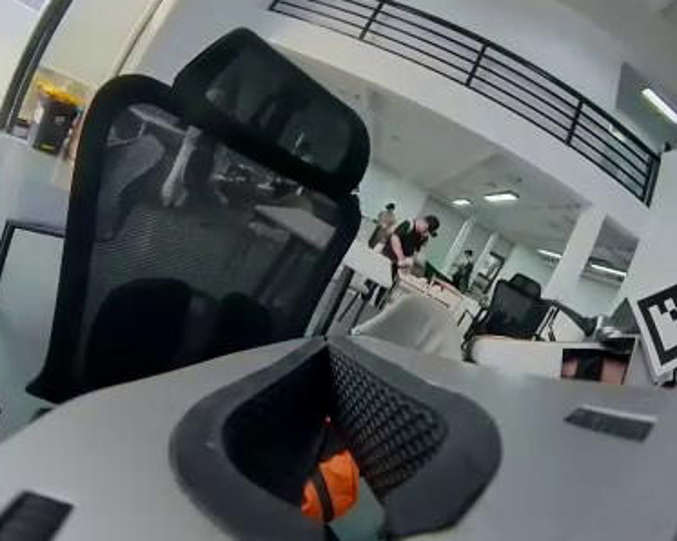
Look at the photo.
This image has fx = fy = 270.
Q1. Report the point-to-point distance between the spot at 521,20 and the spot at 569,64.
(1) 0.4 meters
(2) 0.6 meters
(3) 0.9 meters
(4) 1.4 meters
A1. 3

Q2. Answer this for the image: the spot at 521,20 closer to the camera than the spot at 403,135?
(1) No
(2) Yes
A2. 2

Q3. Checking: how far is the spot at 412,31 from my camera right now?
(1) 5.3 meters
(2) 10.6 meters
(3) 2.6 meters
A3. 3

Q4. How far is the spot at 569,64 from me, looking through this camera?
(1) 1.2 meters
(2) 2.4 meters
A4. 2

Q5. From where this photo was taken, how far away is the spot at 376,49?
(1) 4.7 meters
(2) 2.6 meters
A5. 2

